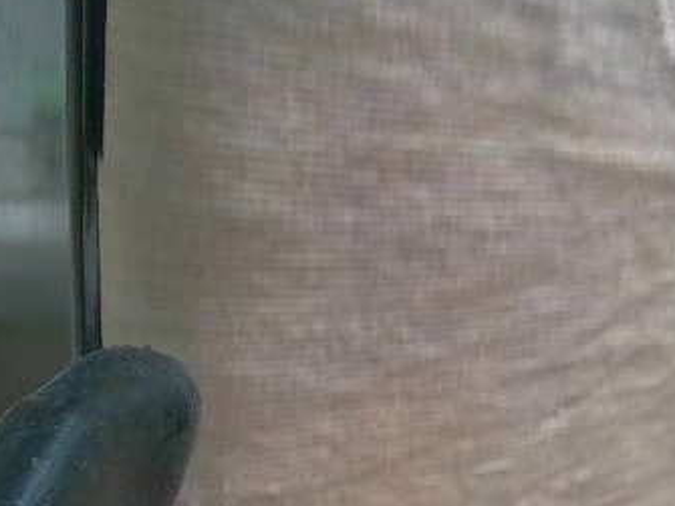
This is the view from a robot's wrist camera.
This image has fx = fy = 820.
Of the point at (587, 482) and the point at (117, 99), the more distant from the viewpoint is the point at (587, 482).
The depth of the point at (436, 460) is 16.4 centimetres.
Relative to the camera, the point at (61, 470) sits at a depth of 6.6 centimetres.
From the lens, the point at (601, 333) is about 17.7 centimetres away.
The depth of the point at (607, 335) is 17.8 centimetres.
A string stretched from the point at (601, 333) to the point at (117, 99) would measure 11.1 centimetres.
Taking depth into account, the point at (607, 335) and the point at (528, 408) are 2.5 centimetres apart.
The point at (528, 408) has a depth from the camera of 17.3 centimetres.
